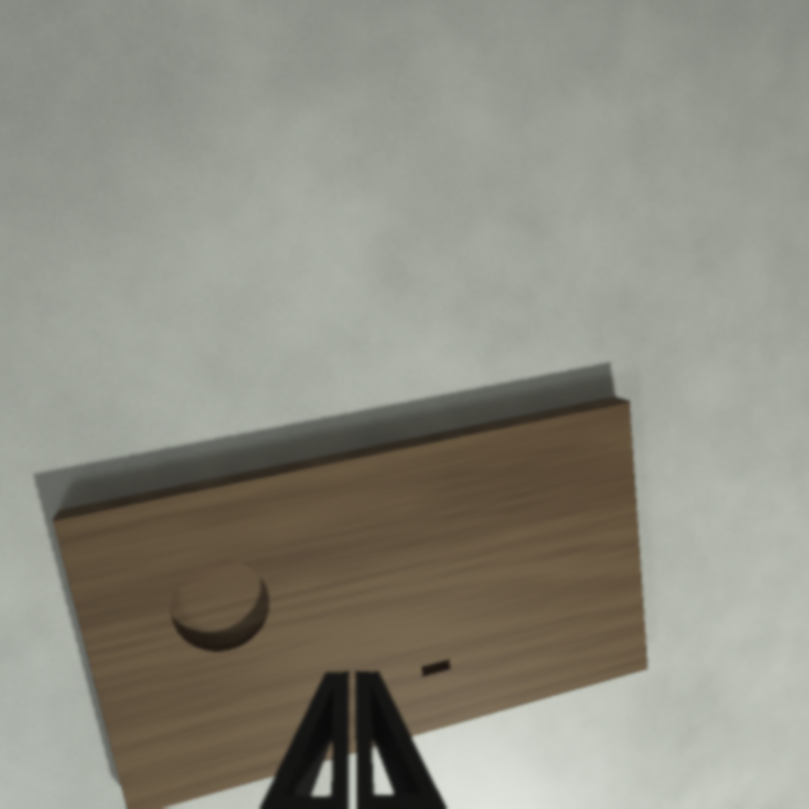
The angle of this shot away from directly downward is 19 degrees.
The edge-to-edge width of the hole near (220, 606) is 1.2 inches.
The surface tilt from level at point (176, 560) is 0 degrees.
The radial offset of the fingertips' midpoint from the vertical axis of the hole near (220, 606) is 1.5 inches.
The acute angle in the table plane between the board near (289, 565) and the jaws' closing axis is 9 degrees.
